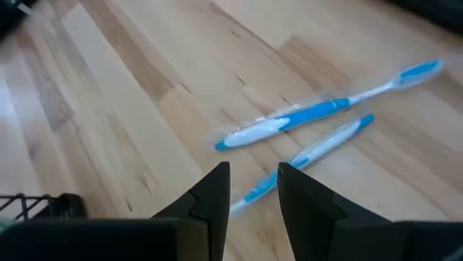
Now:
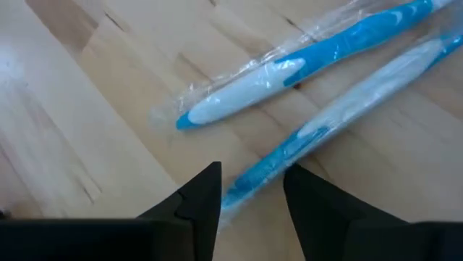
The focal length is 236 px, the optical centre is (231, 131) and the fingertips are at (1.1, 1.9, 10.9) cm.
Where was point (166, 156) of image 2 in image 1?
[206, 165]
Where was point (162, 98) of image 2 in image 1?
[207, 131]
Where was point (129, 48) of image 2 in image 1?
[191, 102]
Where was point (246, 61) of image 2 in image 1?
[259, 116]
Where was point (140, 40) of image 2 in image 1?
[199, 98]
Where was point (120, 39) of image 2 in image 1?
[186, 96]
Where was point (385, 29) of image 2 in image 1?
[329, 109]
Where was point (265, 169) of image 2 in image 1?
[269, 181]
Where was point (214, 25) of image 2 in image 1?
[243, 96]
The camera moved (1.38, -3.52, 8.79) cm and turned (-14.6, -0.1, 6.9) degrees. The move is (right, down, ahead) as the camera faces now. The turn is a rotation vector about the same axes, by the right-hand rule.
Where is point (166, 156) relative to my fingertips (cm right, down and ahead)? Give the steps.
Same point in image 1: (206, 165)
Lens distortion: small
Corrected for the turn = (206, 165) rotated by (14.6, 0.1, -6.9) degrees = (207, 107)
Disparity in y = 107 - 156 = -49 px
Pixels from centre = 107 - 131 = -24 px
Depth = (focal length * move down - pixels from centre * move ahead) / disparity = (236 * (-3.52) - (-24) * 8.79) / (-49) = (-830.72 - (-210.96)) / (-49) = -619.76 / (-49) = 12.6 cm
Right of the camera = (x - centre x) * depth / focal length = (166 - 231) * 12.6 / 236 = -3.5 cm
Down from the camera = (y - centre y) * depth / focal length = (156 - 131) * 12.6 / 236 = 1.3 cm
Offset = (right, down, depth) - fingertips = (-3.5, 1.3, 12.6) - (1.1, 1.9, 10.9) = (-4.6, -0.6, 1.7) cm
Would closing now pinch that exact spot? no
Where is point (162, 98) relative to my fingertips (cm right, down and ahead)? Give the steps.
Same point in image 1: (207, 131)
Lens distortion: small
Corrected for the turn = (207, 131) rotated by (14.6, 0.1, -6.9) degrees = (203, 73)
Disparity in x = 203 - 162 = 41 px
Pixels from centre = 203 - 231 = -28 px
Depth = (focal length * move right - pixels from centre * move ahead) / disparity = (236 * 1.38 - (-28) * 8.79) / 41 = (325.68 - (-246.12)) / 41 = 571.8 / 41 = 13.9 cm
Right of the camera = (x - centre x) * depth / focal length = (162 - 231) * 13.9 / 236 = -4.1 cm
Down from the camera = (y - centre y) * depth / focal length = (98 - 131) * 13.9 / 236 = -1.9 cm
Offset = (right, down, depth) - fingertips = (-4.1, -1.9, 13.9) - (1.1, 1.9, 10.9) = (-5.2, -3.8, 3.0) cm
Would closing now pinch that exact spot? no
